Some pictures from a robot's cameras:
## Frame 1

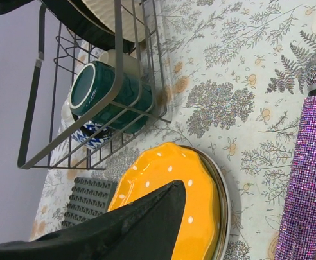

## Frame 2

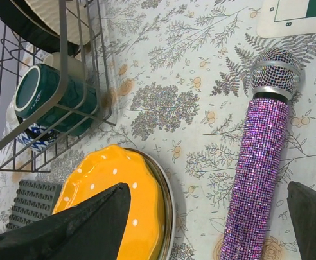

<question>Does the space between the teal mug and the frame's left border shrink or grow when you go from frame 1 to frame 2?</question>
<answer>shrink</answer>
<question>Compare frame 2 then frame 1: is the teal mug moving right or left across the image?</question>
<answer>right</answer>
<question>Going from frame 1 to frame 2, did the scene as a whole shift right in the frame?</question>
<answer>no</answer>
